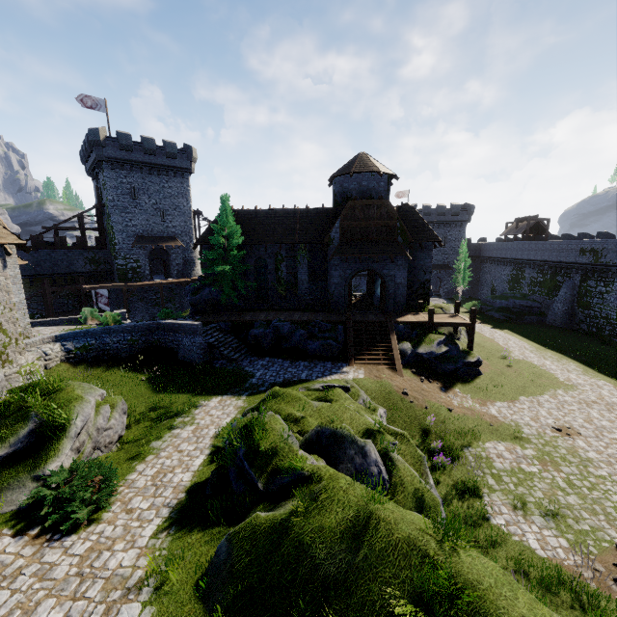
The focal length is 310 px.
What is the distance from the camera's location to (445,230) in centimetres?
5719

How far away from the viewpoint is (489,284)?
5675 cm

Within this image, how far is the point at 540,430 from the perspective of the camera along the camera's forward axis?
16141 millimetres

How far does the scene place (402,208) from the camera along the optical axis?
28047mm

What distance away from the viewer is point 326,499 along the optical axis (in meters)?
7.05

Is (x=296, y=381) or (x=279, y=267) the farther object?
(x=279, y=267)

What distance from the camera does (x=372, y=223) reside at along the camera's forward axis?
24.3m

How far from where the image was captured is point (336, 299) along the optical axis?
1012 inches

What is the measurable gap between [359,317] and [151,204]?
31.1 metres

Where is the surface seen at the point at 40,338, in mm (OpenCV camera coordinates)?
(-15285, 1729, 17562)

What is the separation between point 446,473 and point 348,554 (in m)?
9.10

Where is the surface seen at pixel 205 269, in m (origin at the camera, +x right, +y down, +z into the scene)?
(-8.26, -3.14, 24.83)

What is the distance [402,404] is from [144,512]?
42.3 feet

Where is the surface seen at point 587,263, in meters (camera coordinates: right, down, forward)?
(30.84, -4.95, 34.09)

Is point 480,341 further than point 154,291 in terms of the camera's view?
No

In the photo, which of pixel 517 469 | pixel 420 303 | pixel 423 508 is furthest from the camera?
pixel 420 303

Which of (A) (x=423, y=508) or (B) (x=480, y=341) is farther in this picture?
(B) (x=480, y=341)

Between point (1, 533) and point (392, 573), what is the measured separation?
29.7ft

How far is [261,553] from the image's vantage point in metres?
6.30

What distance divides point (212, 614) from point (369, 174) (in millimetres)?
28106

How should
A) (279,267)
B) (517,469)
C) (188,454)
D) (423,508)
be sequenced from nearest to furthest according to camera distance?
(423,508), (188,454), (517,469), (279,267)

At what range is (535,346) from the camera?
97.8 feet

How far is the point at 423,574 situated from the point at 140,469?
8.86m
